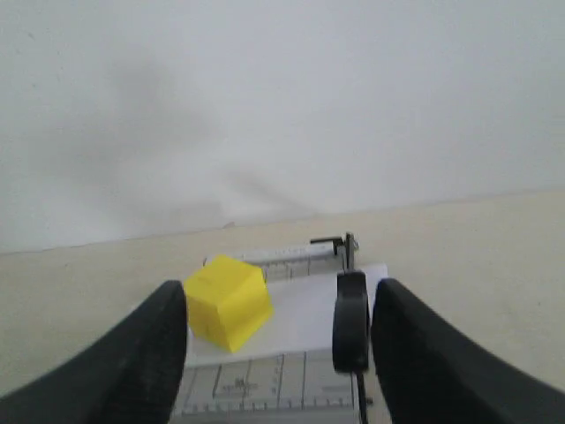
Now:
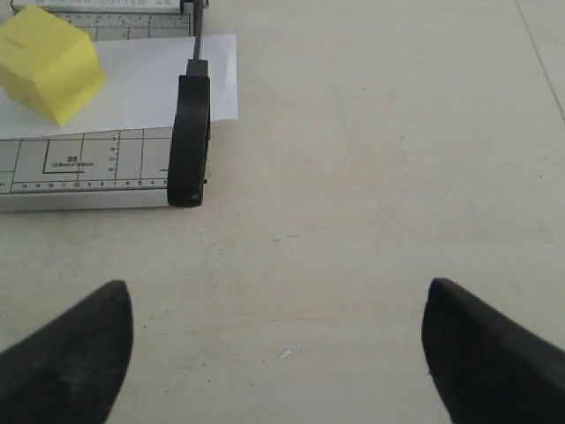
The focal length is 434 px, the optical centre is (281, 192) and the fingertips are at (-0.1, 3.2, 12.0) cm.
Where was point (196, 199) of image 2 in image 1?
[361, 363]
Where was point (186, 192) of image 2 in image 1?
[352, 355]
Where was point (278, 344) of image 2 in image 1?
out of view
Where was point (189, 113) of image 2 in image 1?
[348, 302]
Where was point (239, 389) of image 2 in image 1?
out of view
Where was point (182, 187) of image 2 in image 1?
[347, 352]
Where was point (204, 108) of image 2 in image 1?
[362, 297]
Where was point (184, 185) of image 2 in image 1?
[349, 350]
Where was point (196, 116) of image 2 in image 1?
[355, 303]
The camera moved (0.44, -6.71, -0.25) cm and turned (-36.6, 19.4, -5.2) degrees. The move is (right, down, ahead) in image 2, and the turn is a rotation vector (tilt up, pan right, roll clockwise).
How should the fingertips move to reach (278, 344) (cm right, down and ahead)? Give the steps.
Same point in image 1: out of view, so can't triangulate
Depth by eye ≈ 35.5 cm
Right of the camera = (x - centre x) × depth / focal length = (278 - 281) × 35.5 / 434 = -0.2 cm
Down from the camera = (y - centre y) × depth / focal length = (344 - 192) × 35.5 / 434 = 12.4 cm
From the fingertips = (right, down, depth) - fingertips = (-0.2, 12.4, 35.5) - (-0.1, 3.2, 12.0) = (-0.1, 9.2, 23.5) cm
Between the fingers? no
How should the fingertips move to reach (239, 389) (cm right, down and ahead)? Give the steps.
Same point in image 1: out of view, so can't triangulate
Depth by eye ≈ 33.8 cm
Right of the camera ≈ -3.2 cm
Down from the camera ≈ 15.2 cm
From the fingertips = (right, down, depth) - fingertips = (-3.2, 15.2, 33.8) - (-0.1, 3.2, 12.0) = (-3.1, 12.0, 21.8) cm
Between the fingers? no
